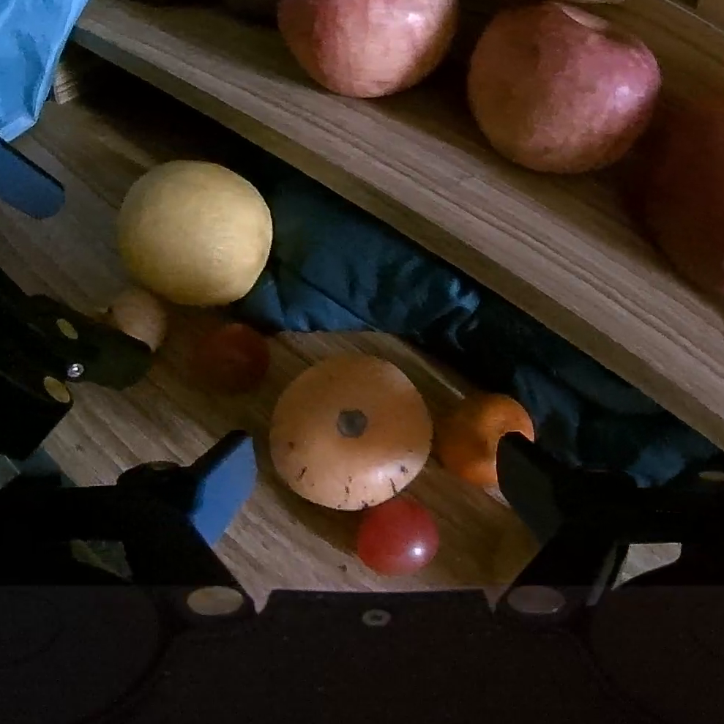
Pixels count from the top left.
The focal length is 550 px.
**How wide does the hand have to open to take the red cherry tomato in inches?**
Close to 1.0 inches.

**distance from camera to the red cherry tomato in inches?**
That's 5.8 inches.

